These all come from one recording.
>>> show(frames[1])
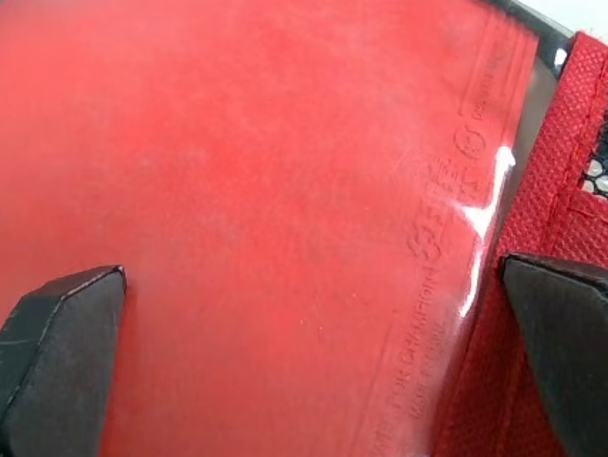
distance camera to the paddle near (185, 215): 0.111 m
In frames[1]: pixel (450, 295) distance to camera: 0.106 m
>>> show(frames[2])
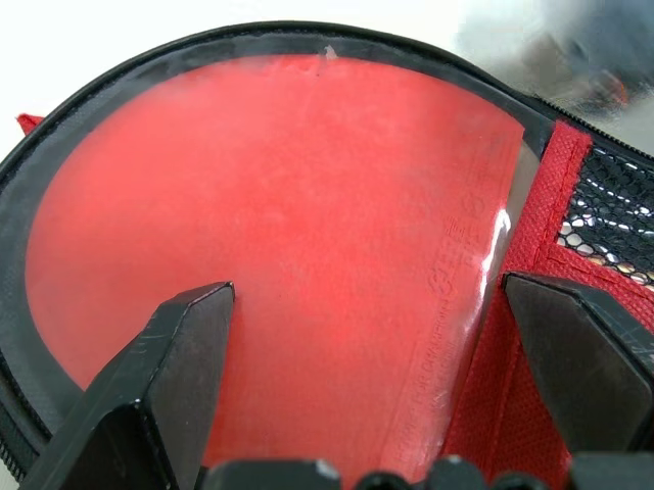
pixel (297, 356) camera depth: 0.099 m
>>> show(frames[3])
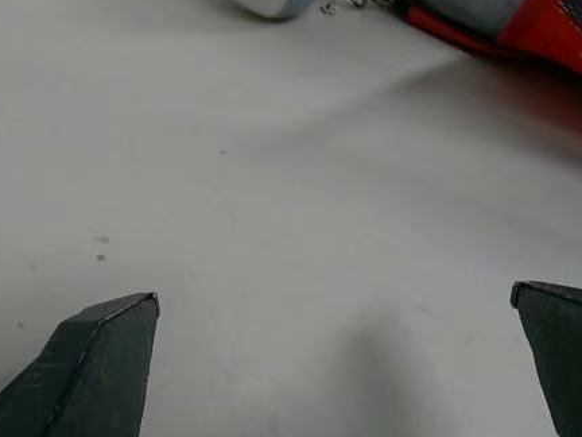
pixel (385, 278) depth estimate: 0.154 m
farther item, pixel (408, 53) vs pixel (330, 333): pixel (408, 53)
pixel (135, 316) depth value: 0.090 m
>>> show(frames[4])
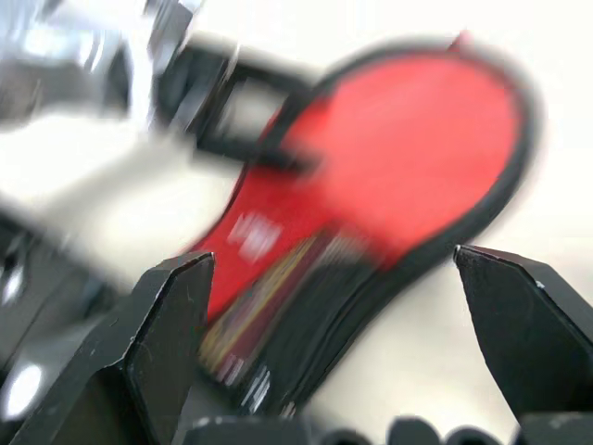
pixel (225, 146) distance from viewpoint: 0.235 m
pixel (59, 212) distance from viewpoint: 0.345 m
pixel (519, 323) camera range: 0.076 m
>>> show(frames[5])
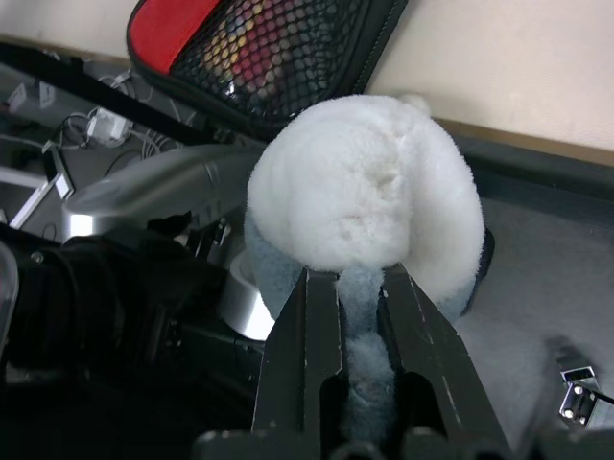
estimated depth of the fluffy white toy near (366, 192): 0.086 m
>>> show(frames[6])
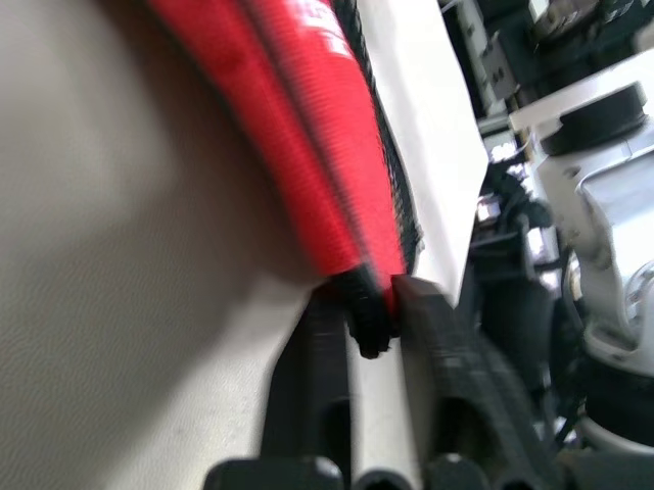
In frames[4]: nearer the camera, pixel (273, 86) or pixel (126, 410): pixel (126, 410)
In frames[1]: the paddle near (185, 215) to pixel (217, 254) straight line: 0.011 m
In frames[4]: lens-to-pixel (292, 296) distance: 0.208 m
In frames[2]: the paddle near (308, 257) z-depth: 0.112 m
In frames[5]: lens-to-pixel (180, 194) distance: 0.418 m
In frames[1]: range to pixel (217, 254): 0.107 m
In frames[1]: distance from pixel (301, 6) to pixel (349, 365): 0.089 m
